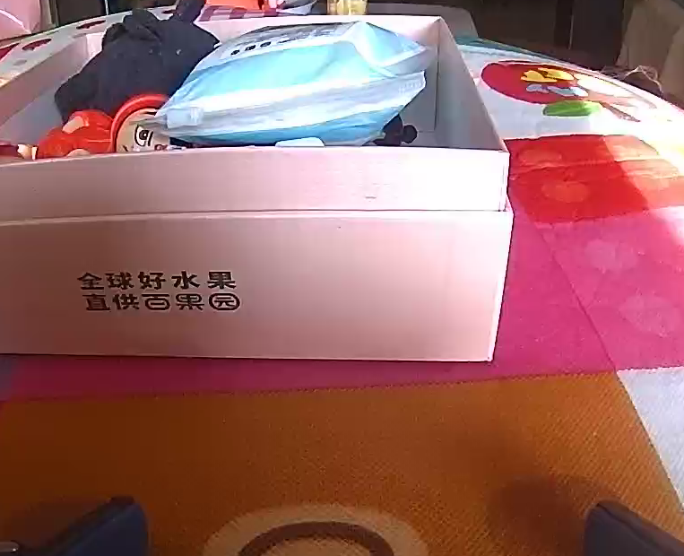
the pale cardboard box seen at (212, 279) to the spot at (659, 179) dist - 9 inches
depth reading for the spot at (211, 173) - 7 inches
